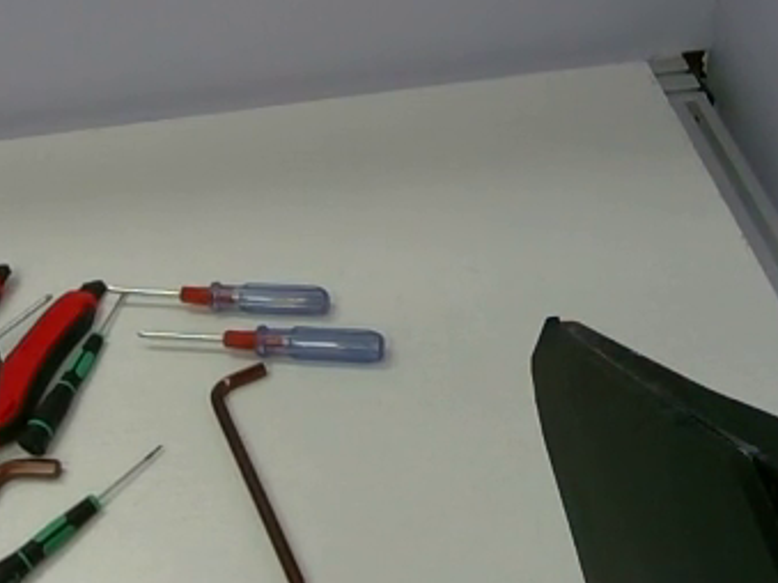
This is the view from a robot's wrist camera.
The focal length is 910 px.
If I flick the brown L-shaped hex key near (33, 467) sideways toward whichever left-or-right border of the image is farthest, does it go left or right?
right
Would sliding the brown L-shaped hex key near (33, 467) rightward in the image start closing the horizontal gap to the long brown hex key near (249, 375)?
yes
